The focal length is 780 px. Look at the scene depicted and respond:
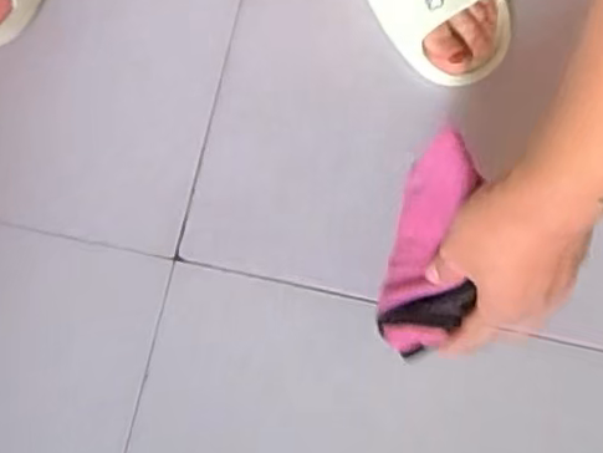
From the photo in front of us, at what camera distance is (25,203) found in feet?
2.157

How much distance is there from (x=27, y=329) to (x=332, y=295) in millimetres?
254

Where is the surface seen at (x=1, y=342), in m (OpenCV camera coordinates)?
(-0.246, 0.096, 0.628)

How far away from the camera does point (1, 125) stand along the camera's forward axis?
0.675 metres

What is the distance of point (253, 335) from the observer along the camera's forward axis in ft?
2.059

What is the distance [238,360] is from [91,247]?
15.8 centimetres

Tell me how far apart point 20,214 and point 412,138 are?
34.3 centimetres

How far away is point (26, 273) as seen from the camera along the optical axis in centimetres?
64.2

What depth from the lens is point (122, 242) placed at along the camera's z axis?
0.647 meters

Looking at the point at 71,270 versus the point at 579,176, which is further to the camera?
the point at 71,270

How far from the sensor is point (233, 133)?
0.672 meters

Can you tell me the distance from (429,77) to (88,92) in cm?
30.3

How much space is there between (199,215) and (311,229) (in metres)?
0.095

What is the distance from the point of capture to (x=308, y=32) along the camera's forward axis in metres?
0.706

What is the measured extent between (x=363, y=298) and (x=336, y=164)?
0.118m

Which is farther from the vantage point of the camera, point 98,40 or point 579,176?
point 98,40

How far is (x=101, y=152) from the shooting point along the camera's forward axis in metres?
0.674

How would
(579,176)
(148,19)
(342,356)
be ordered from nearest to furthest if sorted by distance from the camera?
1. (579,176)
2. (342,356)
3. (148,19)

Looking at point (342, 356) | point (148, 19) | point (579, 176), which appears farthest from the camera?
point (148, 19)

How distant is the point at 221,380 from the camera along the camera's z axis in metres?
0.615

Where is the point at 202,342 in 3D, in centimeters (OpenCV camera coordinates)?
(-8.0, 9.3, 62.0)

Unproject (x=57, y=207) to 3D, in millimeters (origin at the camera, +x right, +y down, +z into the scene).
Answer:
(-210, -17, 660)

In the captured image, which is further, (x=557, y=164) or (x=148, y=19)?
(x=148, y=19)
